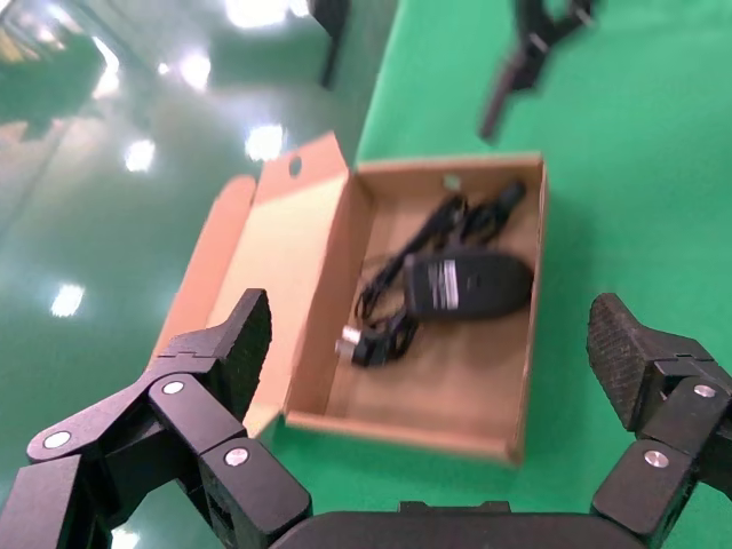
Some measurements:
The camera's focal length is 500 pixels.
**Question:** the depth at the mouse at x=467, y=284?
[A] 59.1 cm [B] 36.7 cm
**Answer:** B

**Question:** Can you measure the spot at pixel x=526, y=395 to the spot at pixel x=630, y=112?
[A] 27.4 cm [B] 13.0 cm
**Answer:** A

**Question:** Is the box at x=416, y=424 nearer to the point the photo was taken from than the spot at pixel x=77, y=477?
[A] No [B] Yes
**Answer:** A

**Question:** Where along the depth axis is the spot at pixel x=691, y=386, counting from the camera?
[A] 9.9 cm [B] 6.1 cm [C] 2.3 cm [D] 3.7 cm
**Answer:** A

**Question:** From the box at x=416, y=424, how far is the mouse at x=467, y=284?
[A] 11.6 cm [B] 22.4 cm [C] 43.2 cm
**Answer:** A

